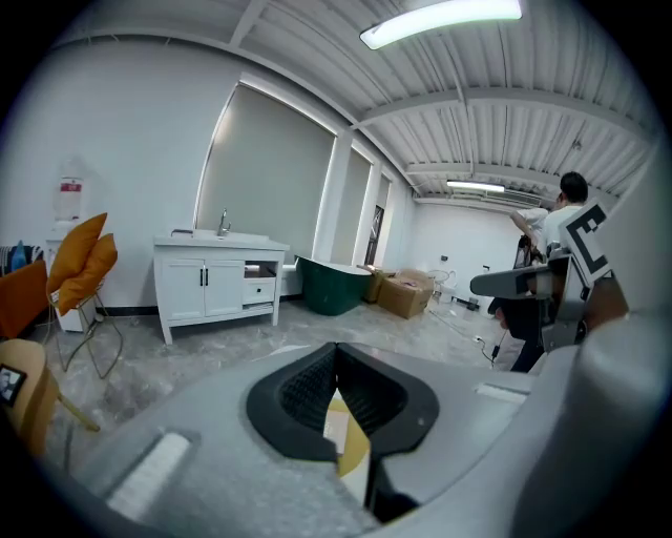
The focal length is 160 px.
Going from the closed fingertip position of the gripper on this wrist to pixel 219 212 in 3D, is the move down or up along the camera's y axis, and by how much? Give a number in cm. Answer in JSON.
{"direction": "up", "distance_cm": 58.7}

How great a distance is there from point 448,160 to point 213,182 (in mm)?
3389

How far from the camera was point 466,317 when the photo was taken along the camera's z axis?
2344 mm

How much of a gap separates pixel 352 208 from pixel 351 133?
44.50 inches

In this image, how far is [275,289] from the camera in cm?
131.4

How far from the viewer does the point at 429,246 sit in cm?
363.2

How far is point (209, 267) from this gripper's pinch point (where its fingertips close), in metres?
1.17

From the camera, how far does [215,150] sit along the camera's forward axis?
3.497ft

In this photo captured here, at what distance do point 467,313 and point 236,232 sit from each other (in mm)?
4011

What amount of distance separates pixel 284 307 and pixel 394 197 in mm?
2908

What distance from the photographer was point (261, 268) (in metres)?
1.37

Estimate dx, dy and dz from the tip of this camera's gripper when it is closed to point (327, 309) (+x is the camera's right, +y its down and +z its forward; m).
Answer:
(-0.089, 0.398, 1.627)

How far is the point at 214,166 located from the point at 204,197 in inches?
11.88

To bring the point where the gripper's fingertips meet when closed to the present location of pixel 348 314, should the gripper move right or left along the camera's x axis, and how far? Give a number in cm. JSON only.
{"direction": "right", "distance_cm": 15.8}

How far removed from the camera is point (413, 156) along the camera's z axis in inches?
91.86

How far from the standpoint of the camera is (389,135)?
1.95 metres

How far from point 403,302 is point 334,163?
2102 millimetres

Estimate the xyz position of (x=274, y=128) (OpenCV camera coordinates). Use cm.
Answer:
(-64.4, -151.5, 133.3)

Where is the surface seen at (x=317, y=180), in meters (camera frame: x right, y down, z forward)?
(-0.217, -1.152, 1.910)

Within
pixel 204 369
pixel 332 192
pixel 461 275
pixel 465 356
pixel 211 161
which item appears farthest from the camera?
pixel 461 275

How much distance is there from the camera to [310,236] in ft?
6.84

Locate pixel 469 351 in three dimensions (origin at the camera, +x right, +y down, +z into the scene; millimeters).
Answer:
(1539, 940, 1368)

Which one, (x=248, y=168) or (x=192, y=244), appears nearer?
(x=192, y=244)

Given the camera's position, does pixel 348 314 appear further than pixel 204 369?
Yes

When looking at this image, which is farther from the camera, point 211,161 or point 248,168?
point 248,168

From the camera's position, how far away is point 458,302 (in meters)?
3.23

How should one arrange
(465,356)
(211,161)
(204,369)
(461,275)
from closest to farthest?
(204,369) → (211,161) → (465,356) → (461,275)
